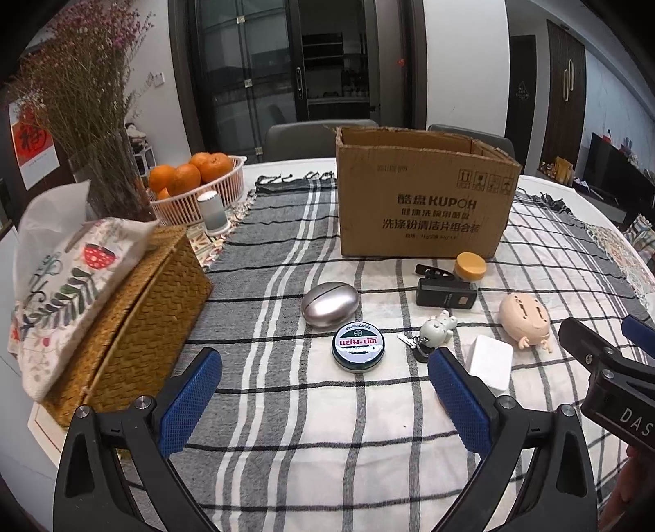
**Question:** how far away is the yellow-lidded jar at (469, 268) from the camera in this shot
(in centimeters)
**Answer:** 25.2 centimeters

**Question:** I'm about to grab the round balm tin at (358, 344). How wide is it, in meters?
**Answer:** 0.049 meters

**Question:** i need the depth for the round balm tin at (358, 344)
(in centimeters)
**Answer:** 22.0 centimeters

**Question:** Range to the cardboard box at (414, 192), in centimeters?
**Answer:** 25.7 centimeters

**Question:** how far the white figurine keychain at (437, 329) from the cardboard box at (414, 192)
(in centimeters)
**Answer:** 15.0 centimeters

